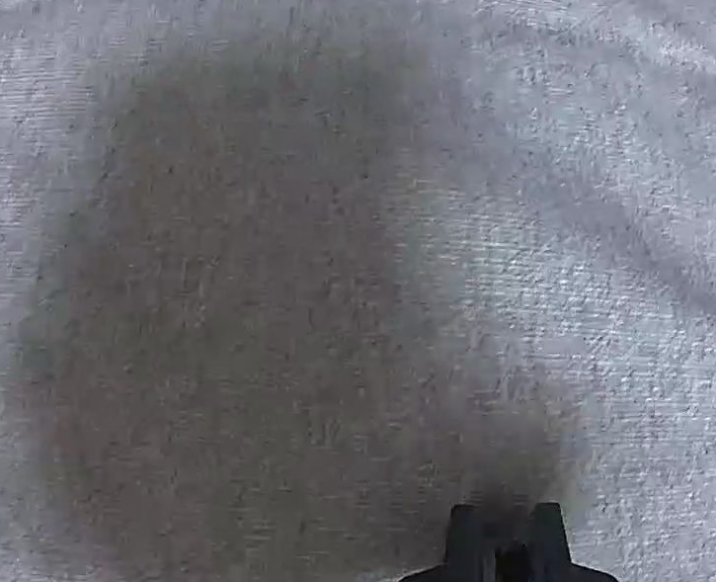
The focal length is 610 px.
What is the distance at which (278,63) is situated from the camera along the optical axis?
5.49 inches

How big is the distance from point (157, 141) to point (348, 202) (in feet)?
0.154

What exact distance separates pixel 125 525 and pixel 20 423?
0.104ft

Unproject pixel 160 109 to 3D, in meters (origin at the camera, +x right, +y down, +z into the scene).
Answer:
(-0.048, -0.043, 0.134)

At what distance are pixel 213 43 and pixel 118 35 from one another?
1.05 inches

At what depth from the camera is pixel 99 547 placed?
0.109 metres

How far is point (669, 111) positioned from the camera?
0.149 meters

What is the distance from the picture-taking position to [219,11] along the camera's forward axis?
0.466ft

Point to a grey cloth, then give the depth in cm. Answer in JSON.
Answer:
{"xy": [298, 84], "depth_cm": 13.8}

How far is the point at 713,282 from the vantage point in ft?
0.449

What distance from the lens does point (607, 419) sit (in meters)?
0.125

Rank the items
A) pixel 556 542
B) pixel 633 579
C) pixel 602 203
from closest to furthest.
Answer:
pixel 556 542
pixel 633 579
pixel 602 203

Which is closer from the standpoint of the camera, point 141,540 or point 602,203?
point 141,540

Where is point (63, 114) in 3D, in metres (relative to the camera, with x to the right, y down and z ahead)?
(-0.073, -0.044, 0.131)

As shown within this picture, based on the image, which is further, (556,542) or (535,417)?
(535,417)

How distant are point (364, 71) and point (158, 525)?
0.362 feet

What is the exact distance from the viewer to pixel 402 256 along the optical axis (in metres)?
0.130

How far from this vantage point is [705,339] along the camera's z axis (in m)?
0.132
